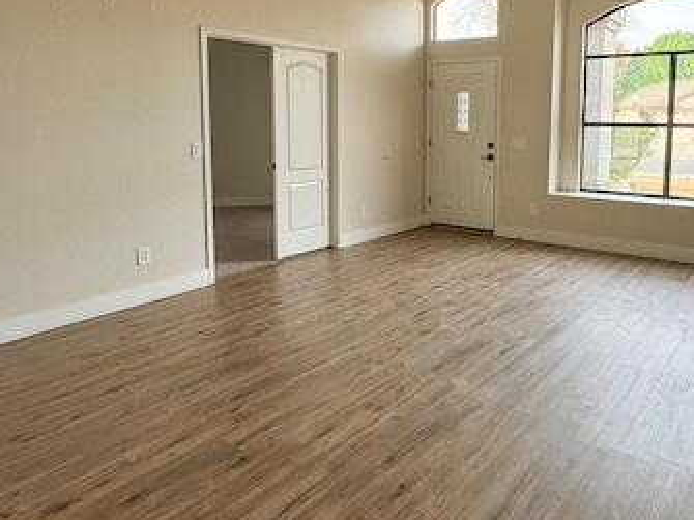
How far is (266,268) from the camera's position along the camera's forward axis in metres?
5.61

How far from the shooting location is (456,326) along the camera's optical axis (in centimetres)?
405

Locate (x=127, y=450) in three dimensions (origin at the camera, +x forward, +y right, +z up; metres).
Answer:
(2.76, -0.92, -0.79)

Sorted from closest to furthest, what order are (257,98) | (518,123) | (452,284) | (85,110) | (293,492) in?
(293,492), (85,110), (452,284), (518,123), (257,98)

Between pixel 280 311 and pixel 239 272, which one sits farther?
pixel 239 272

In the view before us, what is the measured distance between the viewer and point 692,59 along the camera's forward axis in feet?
17.9

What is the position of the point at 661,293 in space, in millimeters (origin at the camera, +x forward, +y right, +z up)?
(4686, 2606, -262)

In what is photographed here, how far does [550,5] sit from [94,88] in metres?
4.64

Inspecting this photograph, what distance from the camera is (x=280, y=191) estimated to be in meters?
5.74

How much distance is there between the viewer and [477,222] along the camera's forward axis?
707cm

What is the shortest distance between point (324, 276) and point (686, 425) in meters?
3.17

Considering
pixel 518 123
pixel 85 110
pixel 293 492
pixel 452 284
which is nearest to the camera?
pixel 293 492

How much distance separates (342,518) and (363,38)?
502 cm

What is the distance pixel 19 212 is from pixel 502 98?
193 inches

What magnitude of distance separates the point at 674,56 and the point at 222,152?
6476 millimetres

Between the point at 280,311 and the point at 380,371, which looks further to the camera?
the point at 280,311

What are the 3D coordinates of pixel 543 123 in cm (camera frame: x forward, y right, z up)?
(623, 222, 154)

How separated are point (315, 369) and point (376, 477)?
1045 millimetres

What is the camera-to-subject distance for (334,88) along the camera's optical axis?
5.86 m

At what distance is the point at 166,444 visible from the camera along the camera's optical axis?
110 inches

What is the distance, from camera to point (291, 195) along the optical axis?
5.83 meters

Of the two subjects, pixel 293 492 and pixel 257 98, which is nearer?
pixel 293 492

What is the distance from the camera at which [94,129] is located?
13.5 ft
